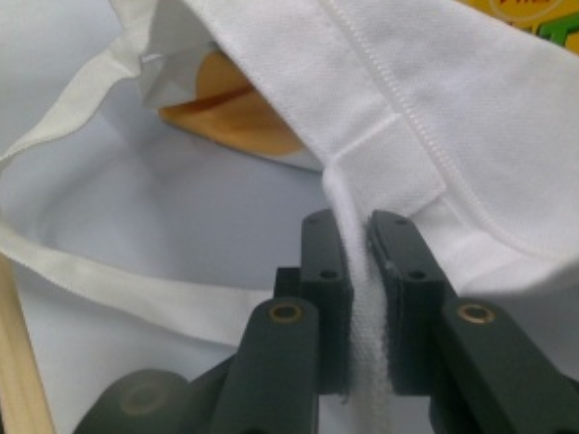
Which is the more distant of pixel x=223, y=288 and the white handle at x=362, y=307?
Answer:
pixel x=223, y=288
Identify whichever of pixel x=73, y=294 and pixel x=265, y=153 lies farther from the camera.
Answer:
pixel x=265, y=153
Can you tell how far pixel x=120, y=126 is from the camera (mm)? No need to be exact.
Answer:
287 mm
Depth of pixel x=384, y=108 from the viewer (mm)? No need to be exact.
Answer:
131 mm
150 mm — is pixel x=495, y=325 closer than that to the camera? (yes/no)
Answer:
yes
